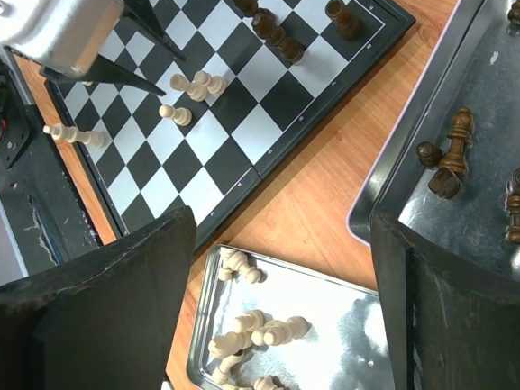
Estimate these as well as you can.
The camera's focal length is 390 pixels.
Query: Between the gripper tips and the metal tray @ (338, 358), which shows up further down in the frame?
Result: the metal tray @ (338, 358)
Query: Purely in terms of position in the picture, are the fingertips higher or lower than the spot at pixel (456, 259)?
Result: higher
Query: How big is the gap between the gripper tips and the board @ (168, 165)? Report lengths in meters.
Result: 0.230 m
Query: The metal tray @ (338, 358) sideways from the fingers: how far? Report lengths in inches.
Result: 1.4 in right
